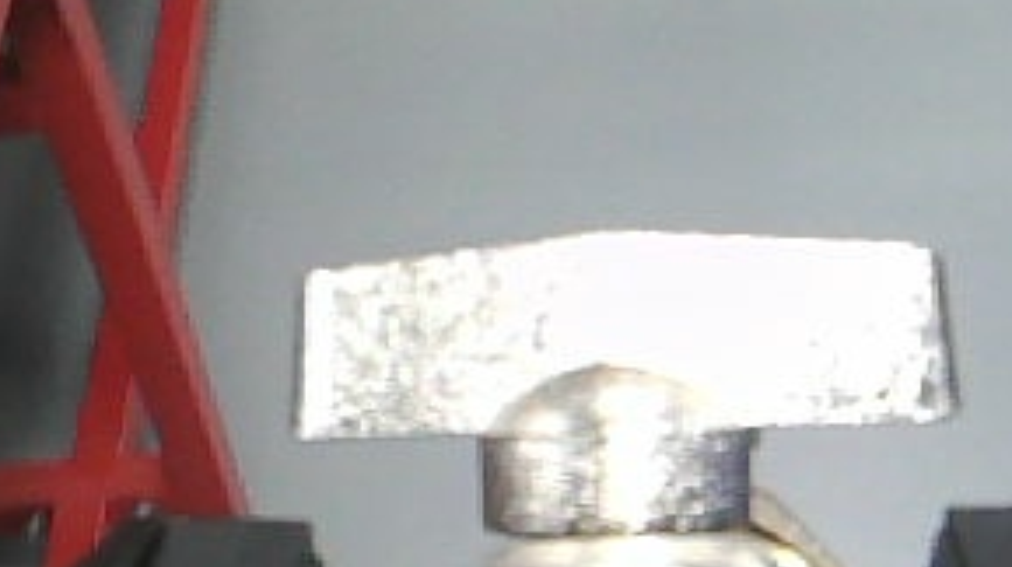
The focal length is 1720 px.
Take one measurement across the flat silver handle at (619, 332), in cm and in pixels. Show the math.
Physical size ~ 6.6 cm
Edges: (303, 340), (948, 324)
Size in the image = sqrt((948 - 303)**2 + (340 - 324)**2) = 645 px
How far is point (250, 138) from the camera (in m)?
1.737
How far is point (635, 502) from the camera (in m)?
0.147
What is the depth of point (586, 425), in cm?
14.7
